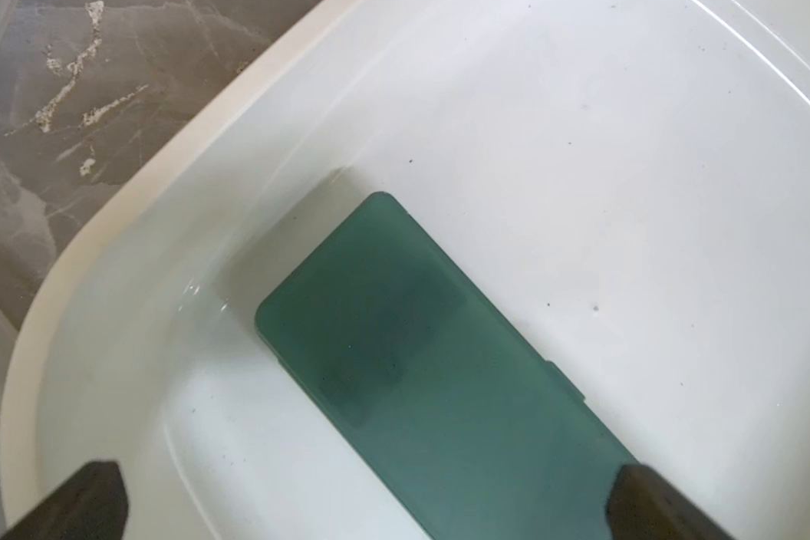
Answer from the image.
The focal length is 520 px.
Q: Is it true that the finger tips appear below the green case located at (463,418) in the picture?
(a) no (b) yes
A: b
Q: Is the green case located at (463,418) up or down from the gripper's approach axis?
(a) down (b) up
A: a
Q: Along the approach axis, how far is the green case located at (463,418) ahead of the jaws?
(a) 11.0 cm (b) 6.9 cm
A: b
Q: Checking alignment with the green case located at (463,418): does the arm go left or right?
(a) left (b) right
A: b
